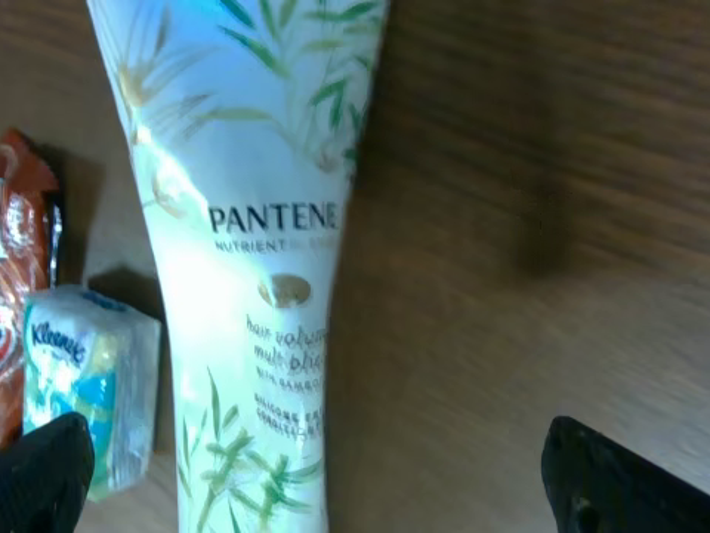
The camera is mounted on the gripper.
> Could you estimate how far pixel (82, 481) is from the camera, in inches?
roughly 3.5 in
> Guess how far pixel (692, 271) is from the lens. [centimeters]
roughly 11.8 cm
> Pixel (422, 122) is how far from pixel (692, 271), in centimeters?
roughly 7.5 cm
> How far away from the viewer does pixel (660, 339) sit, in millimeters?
roughly 124 mm
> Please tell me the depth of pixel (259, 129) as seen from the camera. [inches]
roughly 4.1 in
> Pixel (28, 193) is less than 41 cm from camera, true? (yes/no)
yes
